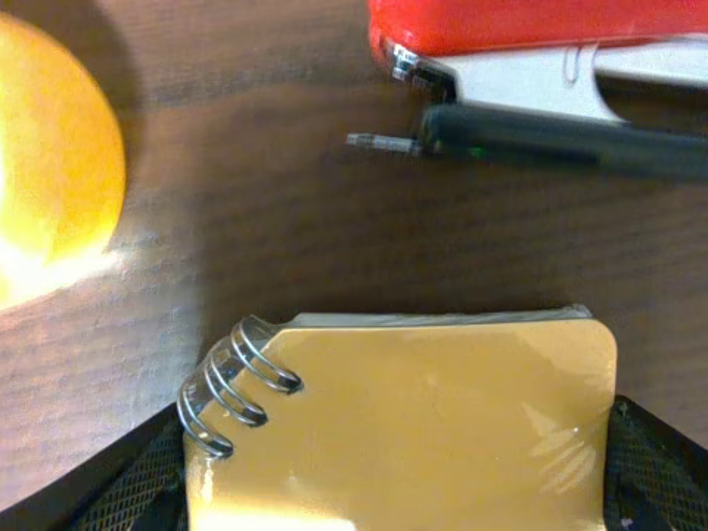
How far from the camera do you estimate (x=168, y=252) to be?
0.097 meters

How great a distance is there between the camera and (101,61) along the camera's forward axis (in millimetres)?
92

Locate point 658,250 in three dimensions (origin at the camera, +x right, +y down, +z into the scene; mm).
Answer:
(61, -3, 90)

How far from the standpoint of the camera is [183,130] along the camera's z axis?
0.305 feet

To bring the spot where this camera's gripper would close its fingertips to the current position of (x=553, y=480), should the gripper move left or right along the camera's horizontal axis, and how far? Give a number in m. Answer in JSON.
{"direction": "right", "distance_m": 0.027}

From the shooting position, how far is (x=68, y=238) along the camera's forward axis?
0.086 meters

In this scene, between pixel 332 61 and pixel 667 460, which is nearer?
pixel 667 460

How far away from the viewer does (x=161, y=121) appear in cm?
9.3

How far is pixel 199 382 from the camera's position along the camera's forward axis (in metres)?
0.083

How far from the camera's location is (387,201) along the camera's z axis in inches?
3.64

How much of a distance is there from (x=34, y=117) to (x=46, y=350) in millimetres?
49

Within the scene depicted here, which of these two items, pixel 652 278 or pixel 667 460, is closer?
pixel 667 460

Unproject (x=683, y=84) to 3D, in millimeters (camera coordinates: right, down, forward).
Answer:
(52, -28, 71)

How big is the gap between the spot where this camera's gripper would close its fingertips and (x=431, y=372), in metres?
0.024

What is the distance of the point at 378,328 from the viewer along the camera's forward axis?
0.079 metres

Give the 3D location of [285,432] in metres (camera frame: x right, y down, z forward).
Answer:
(-0.011, 0.028, 0.082)

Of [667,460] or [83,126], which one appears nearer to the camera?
[667,460]

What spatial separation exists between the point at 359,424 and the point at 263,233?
4.0 cm

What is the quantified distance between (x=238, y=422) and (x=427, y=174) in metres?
0.056

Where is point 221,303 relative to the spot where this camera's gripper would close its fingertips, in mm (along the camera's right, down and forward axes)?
(-33, -27, 4)

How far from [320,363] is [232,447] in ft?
0.070

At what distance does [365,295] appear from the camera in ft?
0.315

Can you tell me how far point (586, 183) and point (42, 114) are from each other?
9.5cm
